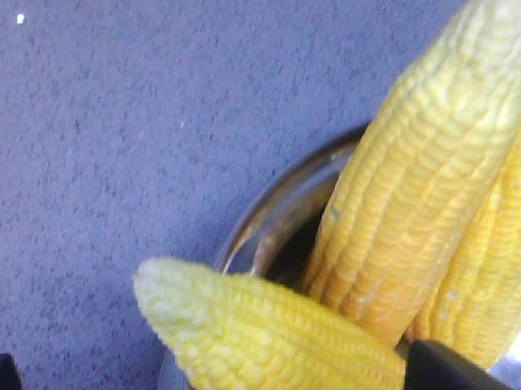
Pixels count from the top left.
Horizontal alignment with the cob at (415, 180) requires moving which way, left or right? right
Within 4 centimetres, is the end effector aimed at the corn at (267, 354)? Yes.
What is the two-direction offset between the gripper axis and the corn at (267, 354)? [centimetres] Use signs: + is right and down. [1.6, 2.3]
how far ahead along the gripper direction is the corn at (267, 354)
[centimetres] 4.4
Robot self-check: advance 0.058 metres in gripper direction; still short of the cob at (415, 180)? Yes.
